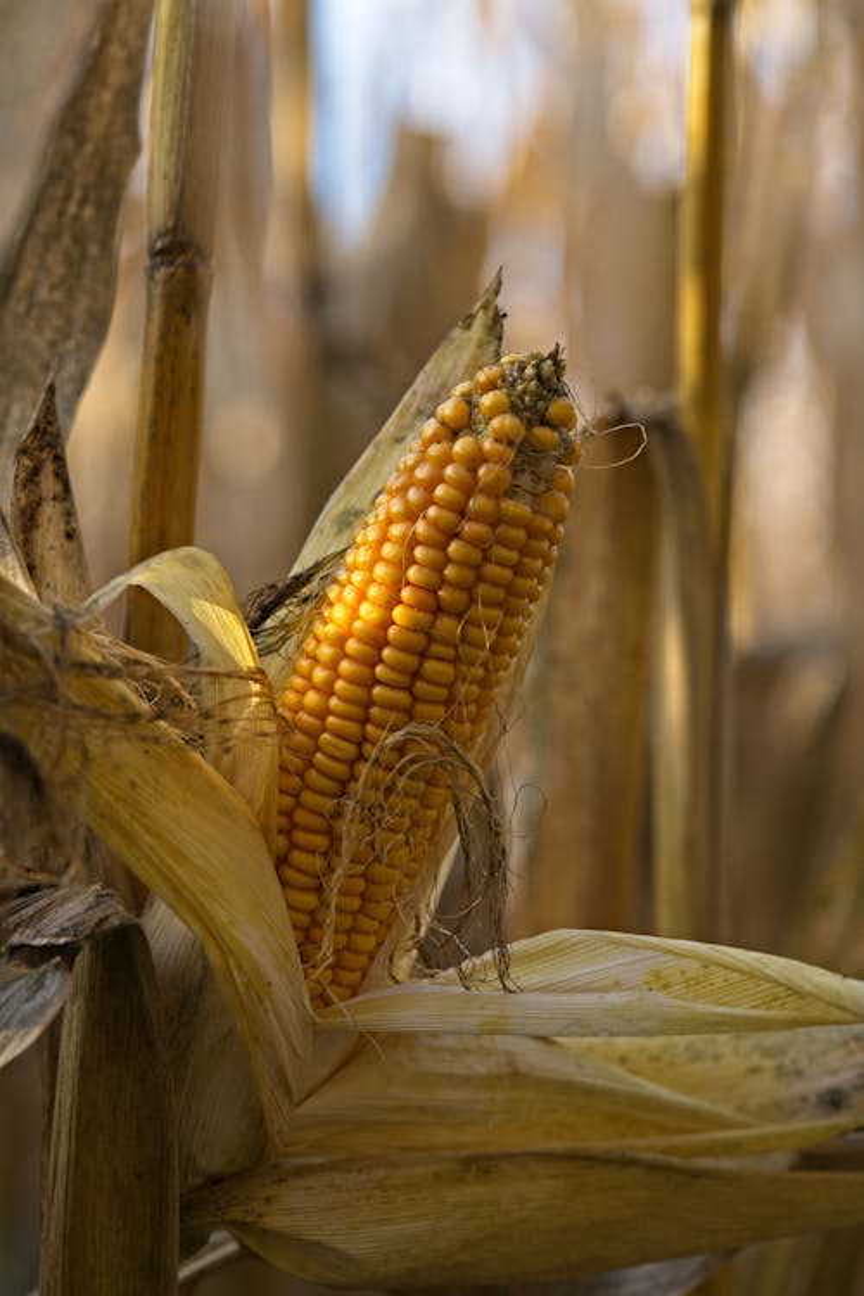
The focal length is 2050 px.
To grasp the corn cob seen at (x=417, y=655), the gripper must open about 4.8 cm.
The papery husk leaf seen at (x=387, y=451) appears at a camera distance of 55.8 cm.
